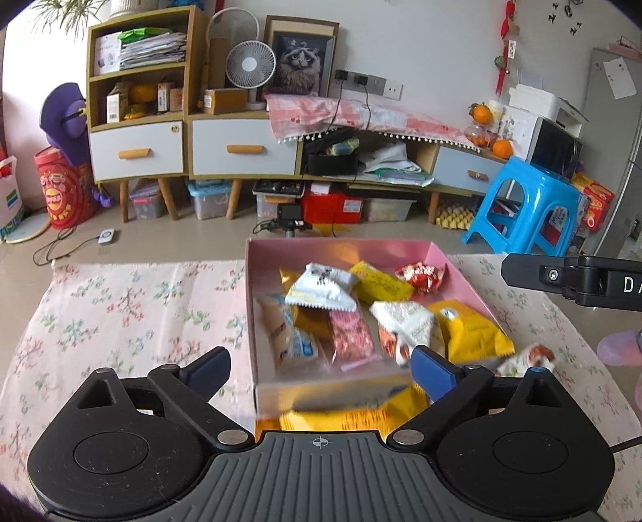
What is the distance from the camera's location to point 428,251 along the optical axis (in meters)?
0.401

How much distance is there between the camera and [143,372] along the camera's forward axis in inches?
9.06

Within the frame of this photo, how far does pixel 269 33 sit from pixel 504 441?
50.21 inches

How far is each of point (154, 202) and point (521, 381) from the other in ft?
3.910

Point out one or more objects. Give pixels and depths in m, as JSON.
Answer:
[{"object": "snack-filled pink box", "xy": [251, 305], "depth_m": 0.270}]

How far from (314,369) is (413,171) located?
3.407ft

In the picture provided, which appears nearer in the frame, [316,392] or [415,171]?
[316,392]

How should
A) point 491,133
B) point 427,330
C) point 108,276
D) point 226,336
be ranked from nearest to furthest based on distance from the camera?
point 427,330 → point 226,336 → point 108,276 → point 491,133

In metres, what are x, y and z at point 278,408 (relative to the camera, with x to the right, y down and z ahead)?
(-0.033, 0.100, 0.213)

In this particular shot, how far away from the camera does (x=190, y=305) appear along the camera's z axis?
0.306m

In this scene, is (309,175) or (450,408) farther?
(309,175)

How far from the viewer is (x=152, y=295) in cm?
30.6

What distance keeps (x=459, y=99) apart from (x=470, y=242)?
2.310 feet

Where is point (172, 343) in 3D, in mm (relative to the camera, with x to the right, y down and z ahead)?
(-146, 65, 262)

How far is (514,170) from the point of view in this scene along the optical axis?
0.939 m

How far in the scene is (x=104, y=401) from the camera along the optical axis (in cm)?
7.0

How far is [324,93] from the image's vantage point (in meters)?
1.061

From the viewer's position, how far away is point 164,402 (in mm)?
75
